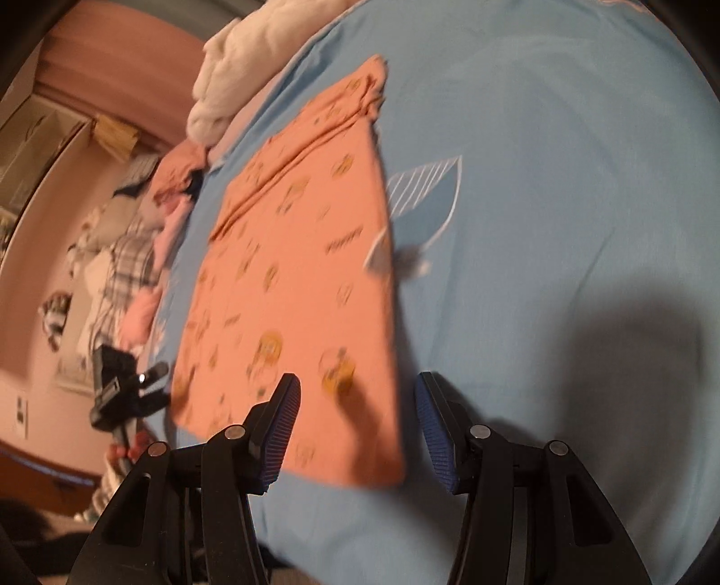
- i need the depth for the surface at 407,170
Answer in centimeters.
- 14.7 centimeters.
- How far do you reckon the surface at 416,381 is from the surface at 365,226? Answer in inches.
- 3.6 inches.
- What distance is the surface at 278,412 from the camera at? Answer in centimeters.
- 8.6 centimeters.
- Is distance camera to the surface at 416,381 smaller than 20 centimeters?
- Yes.
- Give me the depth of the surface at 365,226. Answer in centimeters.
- 15.0 centimeters.
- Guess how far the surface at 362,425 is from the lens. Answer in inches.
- 4.4 inches.
